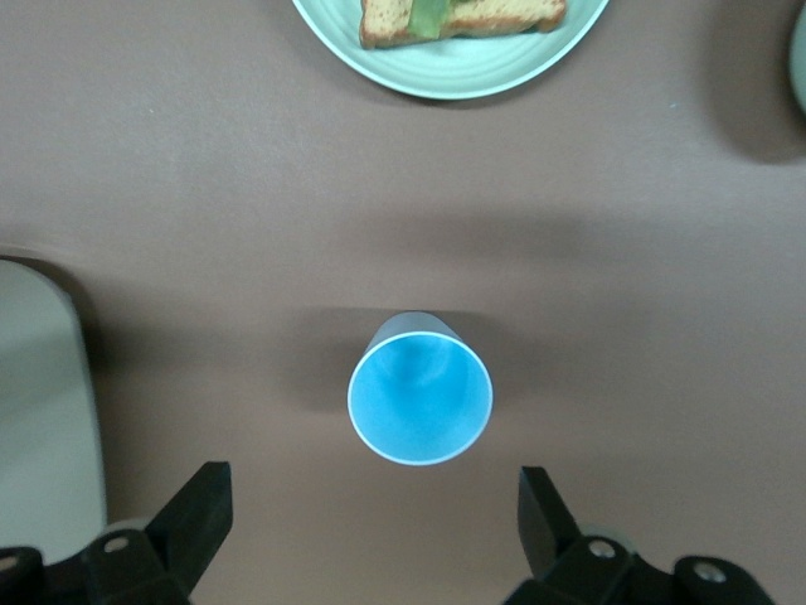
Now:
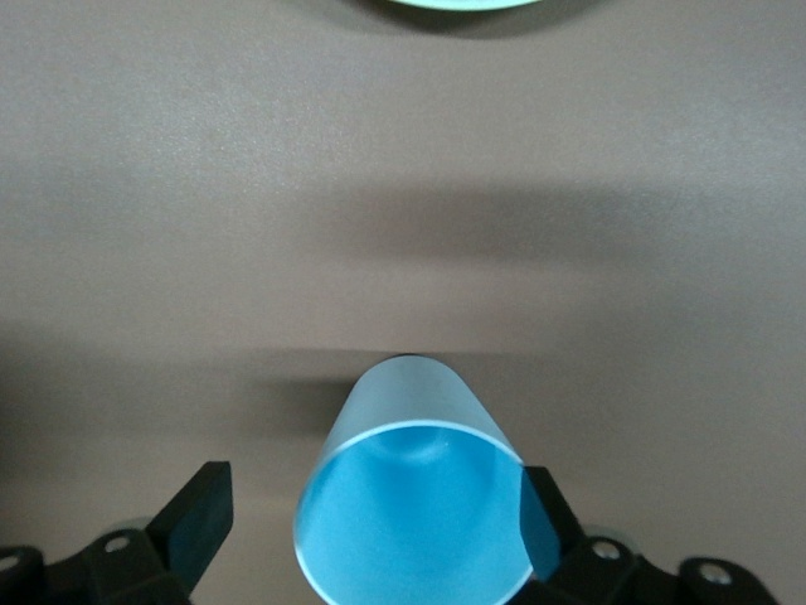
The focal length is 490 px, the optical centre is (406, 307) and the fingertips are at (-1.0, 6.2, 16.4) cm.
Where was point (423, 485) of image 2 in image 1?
[422, 397]
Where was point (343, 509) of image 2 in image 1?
[371, 401]
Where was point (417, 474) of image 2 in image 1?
[418, 391]
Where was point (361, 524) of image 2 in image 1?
[384, 414]
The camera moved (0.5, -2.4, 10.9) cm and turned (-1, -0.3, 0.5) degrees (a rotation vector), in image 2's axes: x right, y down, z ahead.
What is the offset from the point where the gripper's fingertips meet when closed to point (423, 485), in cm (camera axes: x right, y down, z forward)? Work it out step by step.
Match in image 1: (422, 397)
Lens distortion: small
Without the rotation = (422, 397) rotated by (1, 0.3, -0.5) degrees = (425, 388)
Shift in y = 388 - 485 = -97 px
Pixels from centre = 388 - 307 = 81 px
Depth = (focal length * move down - pixels from centre * move ahead) / shift = (490 * (-2.4) - 81 * 10.9) / (-97) = (-1176 - 882.9) / (-97) = -2058.9 / (-97) = 21.2 cm
Right of the camera = (x - centre x) * depth / focal length = (423 - 406) * 21.2 / 490 = 0.7 cm
Down from the camera = (y - centre y) * depth / focal length = (485 - 307) * 21.2 / 490 = 7.7 cm
From the fingertips = (right, down, depth) - fingertips = (0.7, 7.7, 21.2) - (-1.0, 6.2, 16.4) = (1.7, 1.5, 4.8) cm
Would the fingertips close on that exact spot? no
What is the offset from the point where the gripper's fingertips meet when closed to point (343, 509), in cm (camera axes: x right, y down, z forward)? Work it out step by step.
Match in image 1: (371, 401)
Lens distortion: small
Without the rotation = (371, 401) rotated by (1, 0.3, -0.5) degrees = (374, 392)
Shift in y = 392 - 509 = -117 px
Pixels from centre = 392 - 307 = 85 px
Depth = (focal length * move down - pixels from centre * move ahead) / shift = (490 * (-2.4) - 85 * 10.9) / (-117) = (-1176 - 926.5) / (-117) = -2102.5 / (-117) = 18.0 cm
Right of the camera = (x - centre x) * depth / focal length = (343 - 406) * 18.0 / 490 = -2.3 cm
Down from the camera = (y - centre y) * depth / focal length = (509 - 307) * 18.0 / 490 = 7.4 cm
From the fingertips = (right, down, depth) - fingertips = (-2.3, 7.4, 18.0) - (-1.0, 6.2, 16.4) = (-1.3, 1.2, 1.6) cm
Would the fingertips close on that exact spot? maybe
